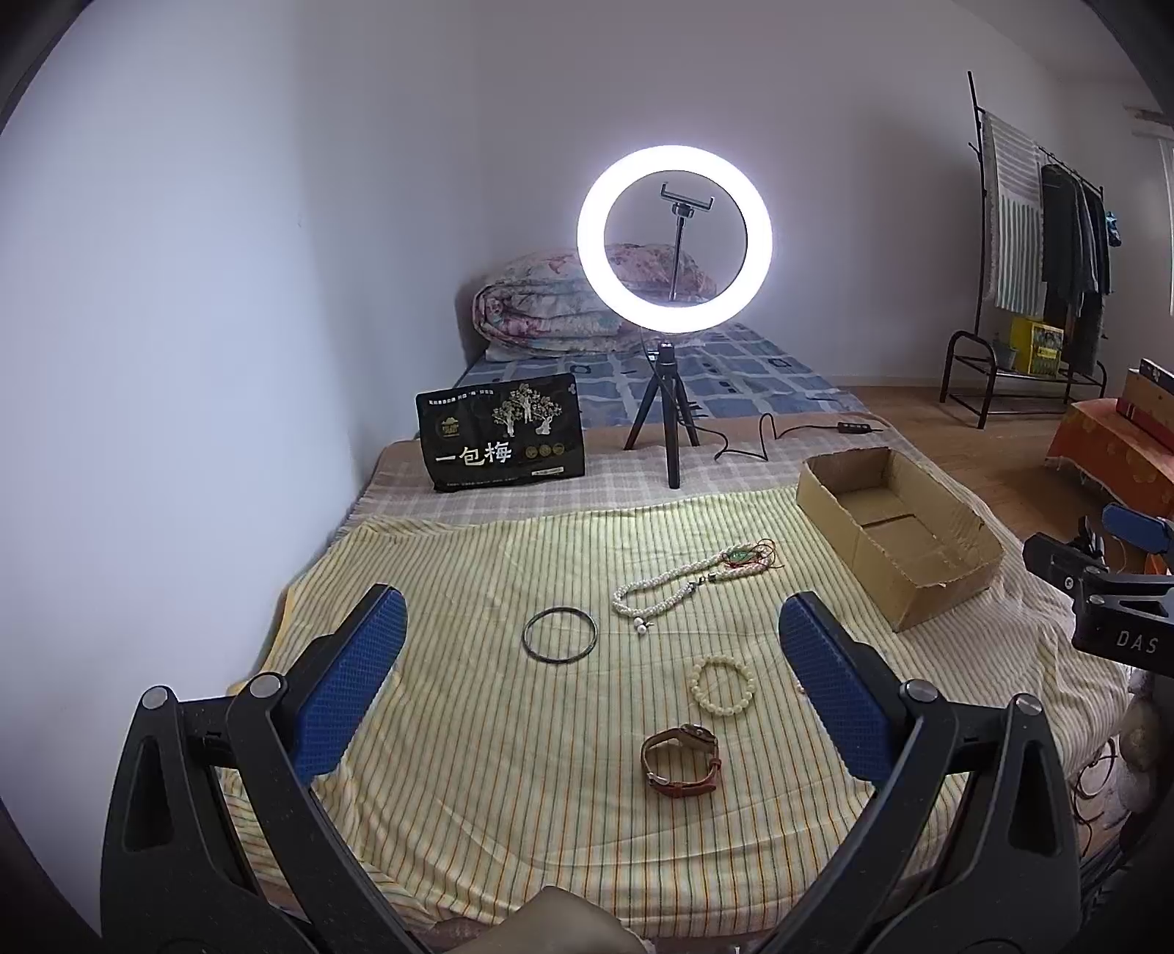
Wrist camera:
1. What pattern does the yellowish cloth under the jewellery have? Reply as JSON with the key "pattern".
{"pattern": "striped"}
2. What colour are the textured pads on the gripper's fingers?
The pads are blue.
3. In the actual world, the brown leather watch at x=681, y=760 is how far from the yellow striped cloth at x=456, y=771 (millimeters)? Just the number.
174
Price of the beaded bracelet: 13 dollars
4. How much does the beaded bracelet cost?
The beaded bracelet costs 13 dollars.
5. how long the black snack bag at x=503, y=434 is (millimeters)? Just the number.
238
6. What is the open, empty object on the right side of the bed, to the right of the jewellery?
A cardboard box
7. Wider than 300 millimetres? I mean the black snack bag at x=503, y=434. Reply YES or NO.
NO.
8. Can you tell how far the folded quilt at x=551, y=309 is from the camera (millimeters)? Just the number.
1297
